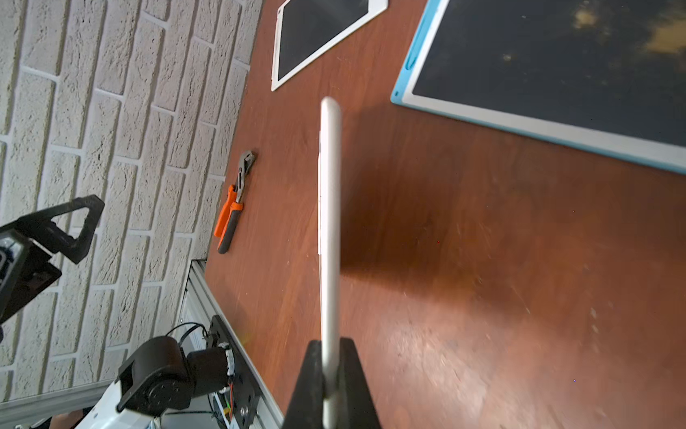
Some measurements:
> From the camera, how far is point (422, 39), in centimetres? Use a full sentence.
From the lens, point (422, 39) is about 26.0 cm away.
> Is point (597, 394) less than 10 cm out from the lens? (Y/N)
N.
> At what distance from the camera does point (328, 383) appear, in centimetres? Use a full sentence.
The depth of point (328, 383) is 8.0 cm.
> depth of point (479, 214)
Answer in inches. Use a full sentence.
The z-distance from the camera to point (479, 214) is 8.3 in.
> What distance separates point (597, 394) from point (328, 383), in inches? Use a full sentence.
The distance separating point (597, 394) and point (328, 383) is roughly 6.8 in.
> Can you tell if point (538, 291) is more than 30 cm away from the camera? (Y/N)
N.
